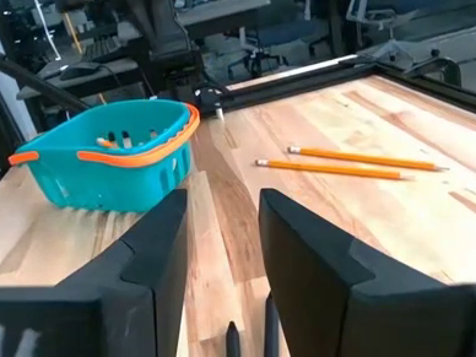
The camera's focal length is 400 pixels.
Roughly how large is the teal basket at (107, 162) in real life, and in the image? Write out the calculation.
Physical size ~ 22.6 cm
Opposite edges: (11, 155), (190, 155)
Apparent size = 190 - 11 = 179 px
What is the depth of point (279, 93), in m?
0.786
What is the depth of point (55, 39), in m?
3.421
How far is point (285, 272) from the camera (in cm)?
8.6
